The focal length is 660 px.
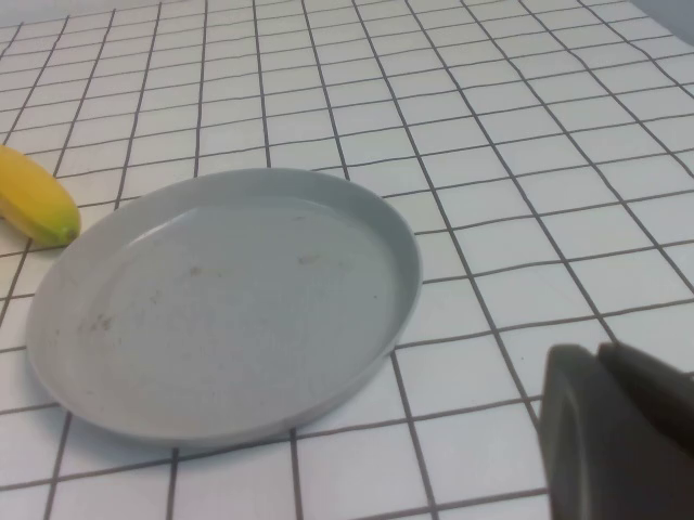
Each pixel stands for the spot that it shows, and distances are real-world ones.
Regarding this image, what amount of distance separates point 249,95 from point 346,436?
334 millimetres

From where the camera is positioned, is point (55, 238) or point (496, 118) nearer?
point (55, 238)

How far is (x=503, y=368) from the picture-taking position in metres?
0.296

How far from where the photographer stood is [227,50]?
1.963 ft

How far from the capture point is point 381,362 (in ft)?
0.952

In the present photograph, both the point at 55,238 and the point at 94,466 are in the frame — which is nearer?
the point at 94,466

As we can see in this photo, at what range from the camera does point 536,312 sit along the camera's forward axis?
0.320m

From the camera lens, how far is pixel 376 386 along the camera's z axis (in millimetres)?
294

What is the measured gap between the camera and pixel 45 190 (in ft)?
1.260

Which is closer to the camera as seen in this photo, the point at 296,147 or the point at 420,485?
the point at 420,485

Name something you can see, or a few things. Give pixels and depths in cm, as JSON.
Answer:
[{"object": "grey plate", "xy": [229, 298], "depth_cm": 34.2}]

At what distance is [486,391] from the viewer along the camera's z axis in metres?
0.287

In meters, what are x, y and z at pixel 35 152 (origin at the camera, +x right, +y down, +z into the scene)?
(-0.228, -0.090, 0.489)

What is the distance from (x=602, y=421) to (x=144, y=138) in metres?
0.455

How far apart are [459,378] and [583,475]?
0.222 m

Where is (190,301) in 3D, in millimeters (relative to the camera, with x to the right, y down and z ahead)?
(-81, 14, 343)

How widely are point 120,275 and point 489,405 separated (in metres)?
0.210

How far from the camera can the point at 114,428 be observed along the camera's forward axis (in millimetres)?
273
